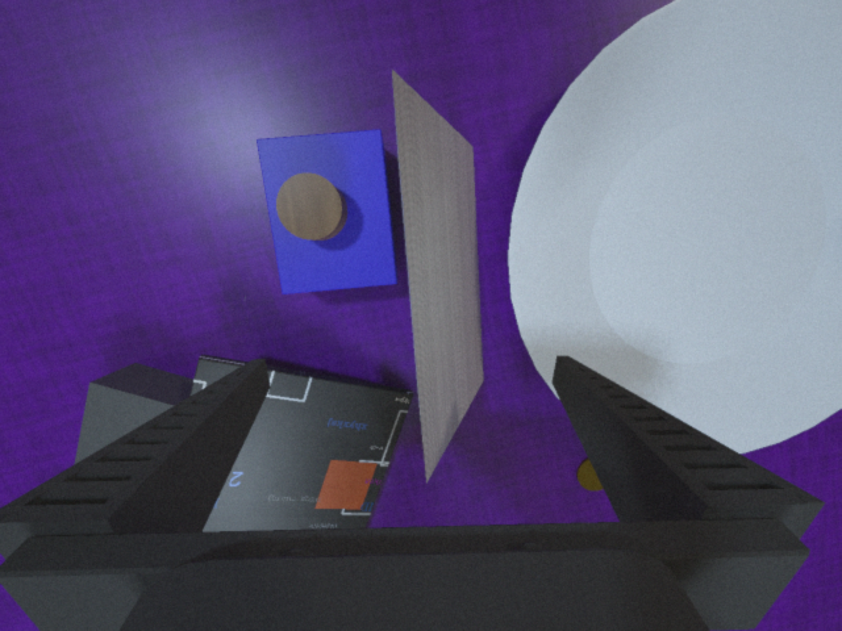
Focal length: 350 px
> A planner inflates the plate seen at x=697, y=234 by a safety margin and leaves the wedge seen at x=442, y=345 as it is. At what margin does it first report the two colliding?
18 millimetres
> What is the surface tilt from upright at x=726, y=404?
68°
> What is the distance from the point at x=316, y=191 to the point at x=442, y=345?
76 millimetres
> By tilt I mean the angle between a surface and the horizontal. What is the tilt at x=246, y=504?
17°
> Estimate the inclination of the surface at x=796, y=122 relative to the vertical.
71°
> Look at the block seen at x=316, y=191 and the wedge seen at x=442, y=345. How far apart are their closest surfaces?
5 millimetres
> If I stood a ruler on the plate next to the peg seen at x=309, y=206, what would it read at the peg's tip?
14 millimetres
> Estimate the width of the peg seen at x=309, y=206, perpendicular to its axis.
25 millimetres
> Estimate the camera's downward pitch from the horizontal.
79°
